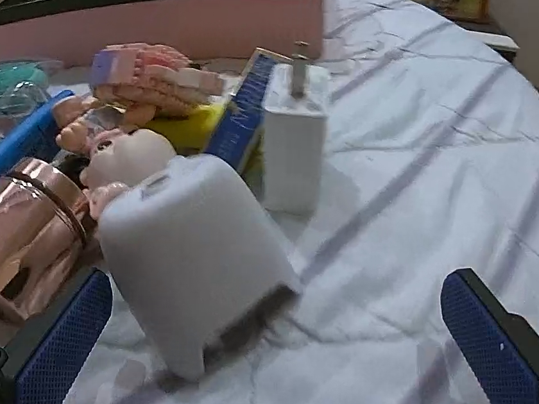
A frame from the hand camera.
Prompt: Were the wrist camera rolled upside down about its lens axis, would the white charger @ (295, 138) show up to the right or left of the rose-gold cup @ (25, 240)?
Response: Left.

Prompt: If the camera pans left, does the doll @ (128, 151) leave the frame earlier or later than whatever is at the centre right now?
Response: Later.

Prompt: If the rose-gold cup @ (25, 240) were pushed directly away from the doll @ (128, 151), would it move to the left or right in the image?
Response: Left.

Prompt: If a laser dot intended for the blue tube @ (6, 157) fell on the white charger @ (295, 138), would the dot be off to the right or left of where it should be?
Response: Right.

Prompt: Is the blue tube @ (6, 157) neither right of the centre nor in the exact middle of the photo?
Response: Yes.

